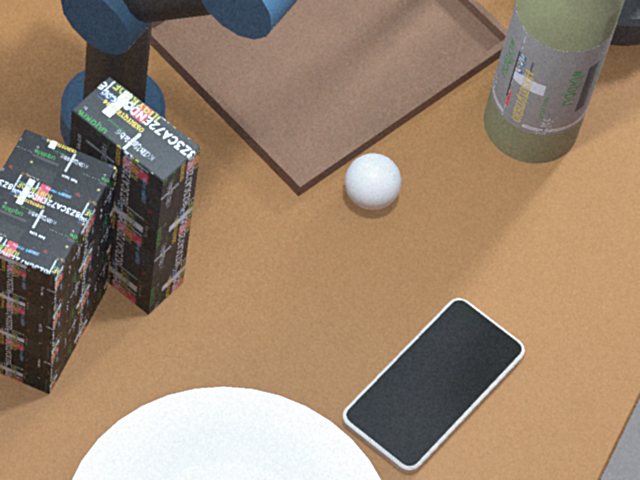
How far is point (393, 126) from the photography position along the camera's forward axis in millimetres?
2085

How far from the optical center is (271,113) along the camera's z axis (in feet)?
6.841

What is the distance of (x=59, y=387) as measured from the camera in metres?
1.943

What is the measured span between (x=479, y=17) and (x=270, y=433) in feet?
1.382

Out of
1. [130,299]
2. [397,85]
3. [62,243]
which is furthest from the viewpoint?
[397,85]

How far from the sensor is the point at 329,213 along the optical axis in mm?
2046

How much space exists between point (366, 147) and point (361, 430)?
0.249 metres

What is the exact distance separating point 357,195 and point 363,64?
0.460 ft

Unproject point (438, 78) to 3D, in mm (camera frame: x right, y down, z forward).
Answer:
(94, -128, 2120)

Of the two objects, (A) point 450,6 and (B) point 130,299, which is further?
(A) point 450,6

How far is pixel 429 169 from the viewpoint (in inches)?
81.80

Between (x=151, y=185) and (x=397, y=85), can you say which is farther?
(x=397, y=85)

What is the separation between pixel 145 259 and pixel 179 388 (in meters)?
0.101

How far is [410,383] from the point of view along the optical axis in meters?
1.967

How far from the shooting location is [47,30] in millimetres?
2106

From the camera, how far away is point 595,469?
6.418ft

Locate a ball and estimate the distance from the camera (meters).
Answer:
(373, 181), 2.019 meters

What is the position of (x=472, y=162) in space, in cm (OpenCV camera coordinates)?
(11.9, -6.0, 208.5)

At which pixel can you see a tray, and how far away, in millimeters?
(330, 74), 2111 millimeters
